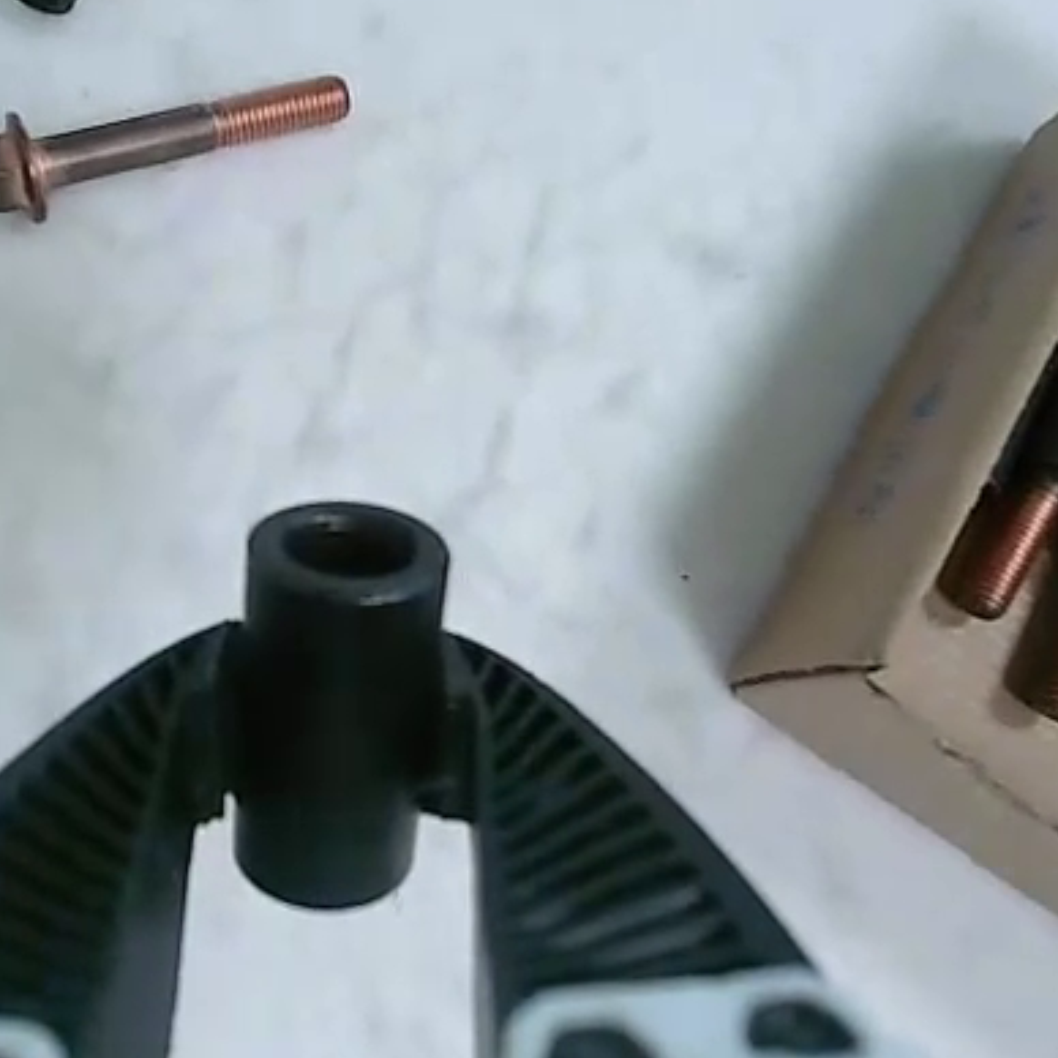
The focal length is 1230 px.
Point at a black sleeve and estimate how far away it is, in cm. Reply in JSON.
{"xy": [344, 628], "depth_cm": 11.4}
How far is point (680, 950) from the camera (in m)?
0.085
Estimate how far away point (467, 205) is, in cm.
25.6
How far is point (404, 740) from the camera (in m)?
0.122
